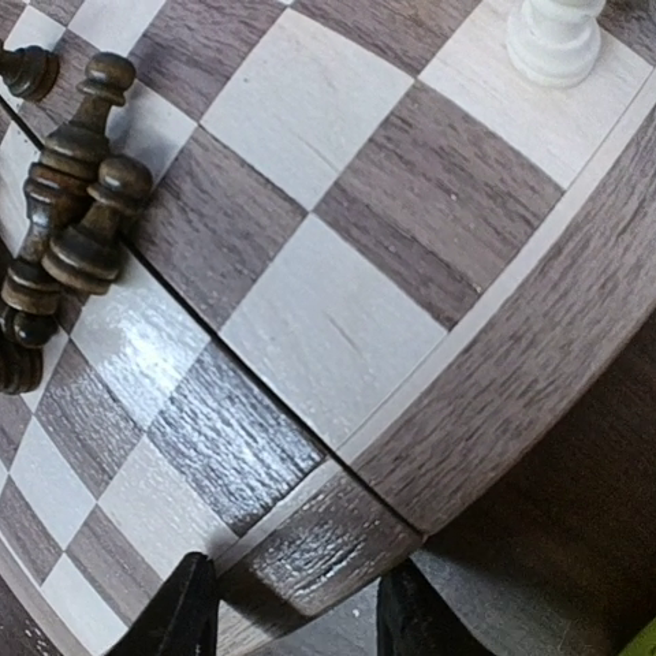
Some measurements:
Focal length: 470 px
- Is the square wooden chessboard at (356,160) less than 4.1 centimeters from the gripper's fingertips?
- No
